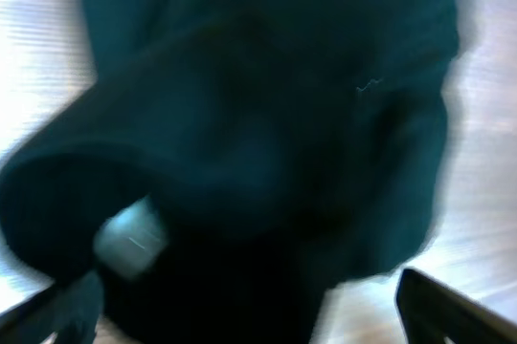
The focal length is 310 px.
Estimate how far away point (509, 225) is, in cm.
37.1
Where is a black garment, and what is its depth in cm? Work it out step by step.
Position in the image: (258, 115)
Edge pixels: (2, 171), (437, 171)
Span in the image = 437 - 2 = 435 px
Real span ~ 29.0 cm
Distance = focal length * real span / span in the image = 310 * 29.0 / 435 = 20.7 cm
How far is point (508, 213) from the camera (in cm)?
35.9
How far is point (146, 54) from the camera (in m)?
0.154
